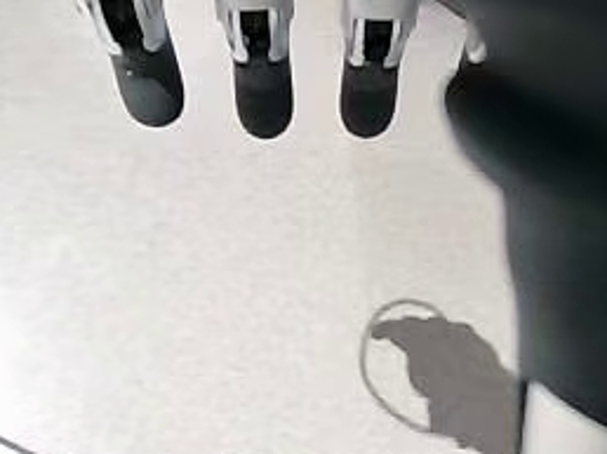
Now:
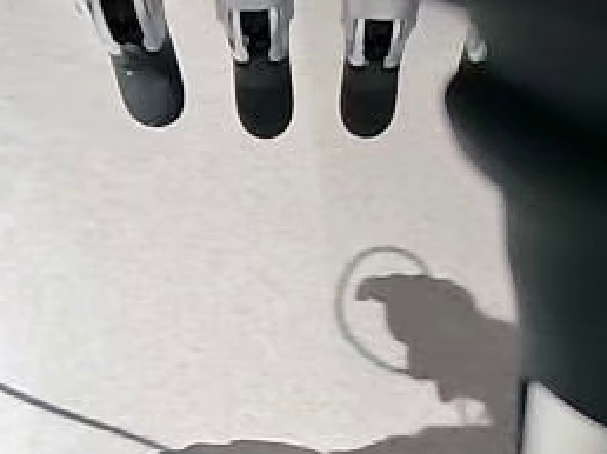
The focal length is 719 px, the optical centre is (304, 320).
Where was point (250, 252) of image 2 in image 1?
[290, 276]
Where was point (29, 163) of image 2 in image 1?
[84, 189]
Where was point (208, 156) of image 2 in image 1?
[251, 184]
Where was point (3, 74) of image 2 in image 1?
[62, 106]
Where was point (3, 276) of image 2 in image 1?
[57, 294]
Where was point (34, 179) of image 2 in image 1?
[88, 204]
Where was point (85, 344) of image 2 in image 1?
[133, 361]
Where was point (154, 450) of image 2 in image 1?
out of view
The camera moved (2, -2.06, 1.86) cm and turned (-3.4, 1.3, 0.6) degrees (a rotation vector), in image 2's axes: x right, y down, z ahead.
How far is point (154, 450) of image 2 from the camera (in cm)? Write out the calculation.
Same point in image 1: out of view, so can't triangulate
Depth by eye ~ 61.8 cm
